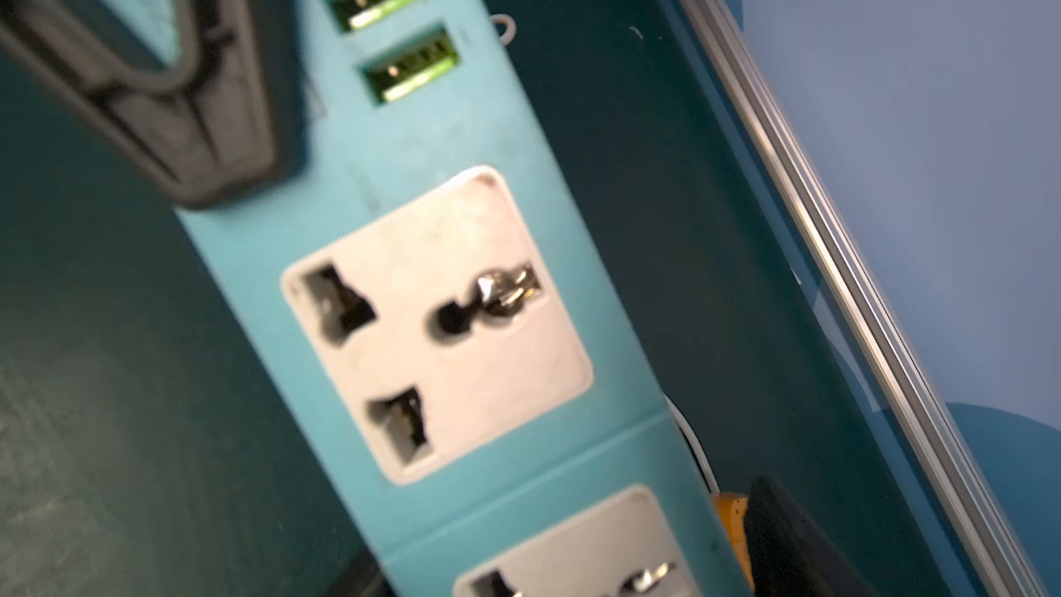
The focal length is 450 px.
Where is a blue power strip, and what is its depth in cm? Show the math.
Pixel: (439, 523)
Opposite edges: (292, 412), (604, 269)
Span in the image = sqrt((604 - 292)^2 + (412 - 269)^2) = 343 px
True span: about 4.8 cm
Depth = focal length * true span / span in the image = 450 * 4.8 / 343 = 6.3 cm
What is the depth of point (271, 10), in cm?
5.6
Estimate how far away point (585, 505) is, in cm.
6.7
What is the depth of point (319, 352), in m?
0.064
